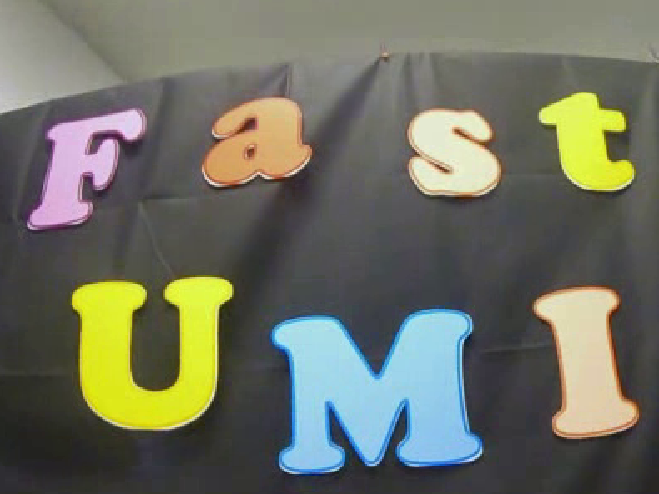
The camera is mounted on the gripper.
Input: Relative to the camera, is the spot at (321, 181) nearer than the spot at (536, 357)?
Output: No.
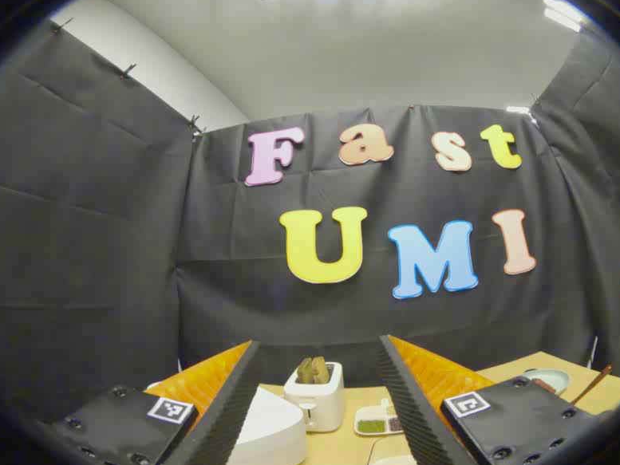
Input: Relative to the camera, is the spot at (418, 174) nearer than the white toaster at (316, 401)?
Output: No.
